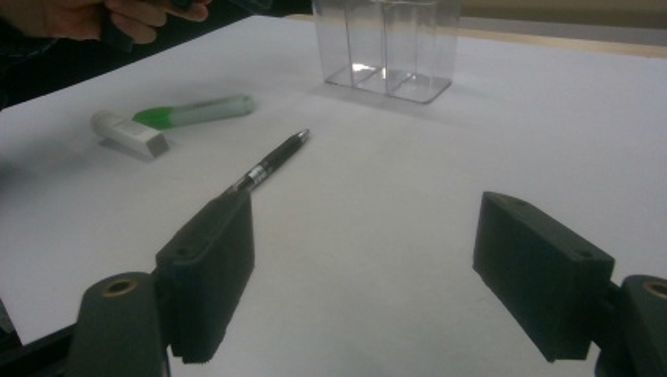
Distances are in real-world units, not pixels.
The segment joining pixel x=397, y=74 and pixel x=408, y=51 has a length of 2.6 cm.
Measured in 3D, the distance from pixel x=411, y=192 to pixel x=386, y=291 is 7.8 cm.
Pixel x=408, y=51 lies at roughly 29.4 cm from the camera.
